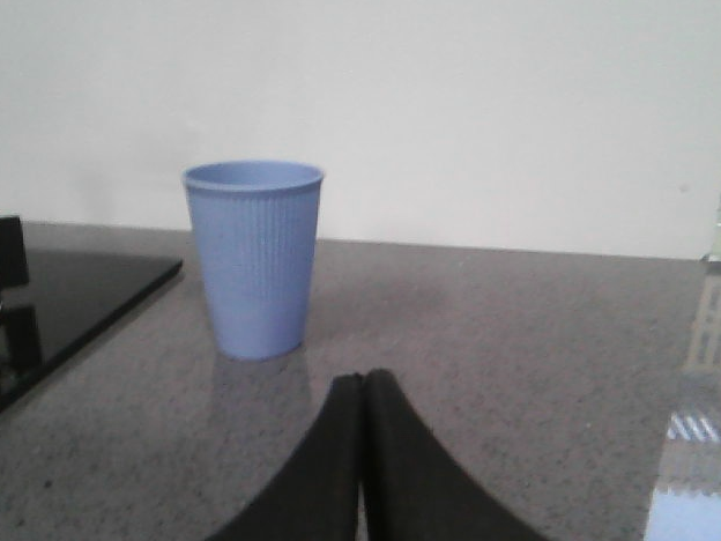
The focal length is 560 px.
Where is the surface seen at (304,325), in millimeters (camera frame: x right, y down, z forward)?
(-37, 36, 372)

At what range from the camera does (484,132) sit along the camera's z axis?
0.527 metres

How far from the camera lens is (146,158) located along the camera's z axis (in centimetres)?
58.1

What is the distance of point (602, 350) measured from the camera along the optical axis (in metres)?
0.370

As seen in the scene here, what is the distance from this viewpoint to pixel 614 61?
491 millimetres

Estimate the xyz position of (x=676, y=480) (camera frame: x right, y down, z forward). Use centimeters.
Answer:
(14.2, 9.4, 25.6)

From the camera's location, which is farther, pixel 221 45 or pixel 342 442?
pixel 221 45

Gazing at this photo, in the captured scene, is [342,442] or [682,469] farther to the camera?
[682,469]

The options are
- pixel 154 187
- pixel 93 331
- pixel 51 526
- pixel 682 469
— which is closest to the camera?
pixel 51 526

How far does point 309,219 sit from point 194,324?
130 millimetres

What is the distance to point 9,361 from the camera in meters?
0.333

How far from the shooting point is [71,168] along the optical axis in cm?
59.6

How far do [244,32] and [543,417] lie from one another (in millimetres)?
427

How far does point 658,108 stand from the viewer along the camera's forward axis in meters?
0.500

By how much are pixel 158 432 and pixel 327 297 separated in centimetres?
18.9

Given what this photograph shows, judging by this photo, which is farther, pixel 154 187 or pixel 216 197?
pixel 154 187

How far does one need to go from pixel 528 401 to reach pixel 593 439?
40 mm

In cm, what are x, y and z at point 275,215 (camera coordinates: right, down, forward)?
(-4.7, -3.0, 31.0)

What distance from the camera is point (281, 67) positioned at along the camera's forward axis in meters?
0.533

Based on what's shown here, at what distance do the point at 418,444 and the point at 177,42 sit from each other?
545 mm

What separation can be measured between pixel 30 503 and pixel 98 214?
1.408 ft

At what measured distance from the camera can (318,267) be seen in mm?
500

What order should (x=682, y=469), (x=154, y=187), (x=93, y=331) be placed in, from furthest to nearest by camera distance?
(x=154, y=187) → (x=93, y=331) → (x=682, y=469)
